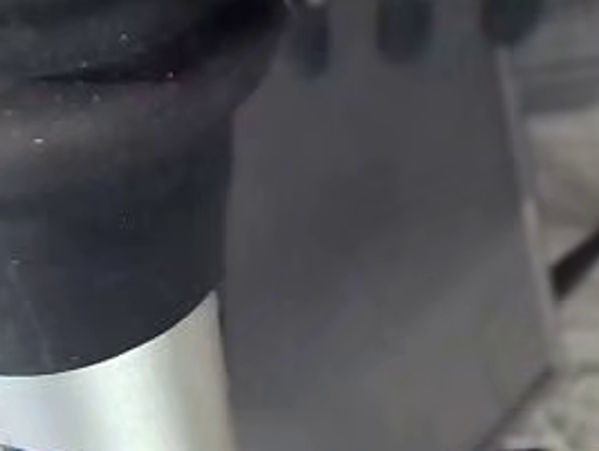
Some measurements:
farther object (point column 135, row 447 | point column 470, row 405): point column 470, row 405
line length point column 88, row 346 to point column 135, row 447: 0.5 in
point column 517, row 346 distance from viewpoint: 19.9 in
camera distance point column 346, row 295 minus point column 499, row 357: -4.1 in
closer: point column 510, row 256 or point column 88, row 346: point column 88, row 346
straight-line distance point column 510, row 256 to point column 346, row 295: 6.6 in
